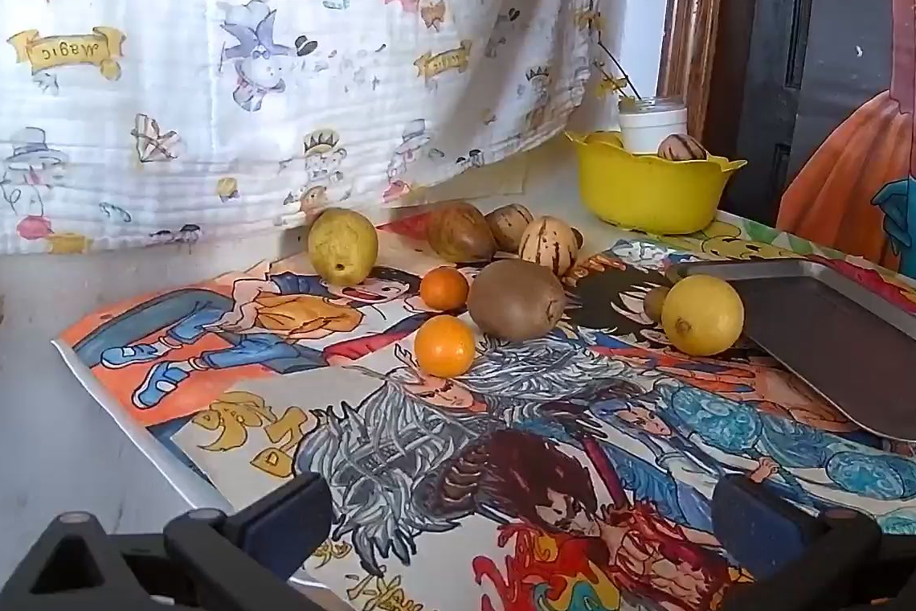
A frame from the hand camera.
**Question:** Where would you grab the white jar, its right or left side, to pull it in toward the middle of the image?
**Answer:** left

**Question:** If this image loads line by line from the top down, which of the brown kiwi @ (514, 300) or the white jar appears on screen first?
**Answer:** the white jar

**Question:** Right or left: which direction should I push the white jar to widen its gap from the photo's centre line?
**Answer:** right

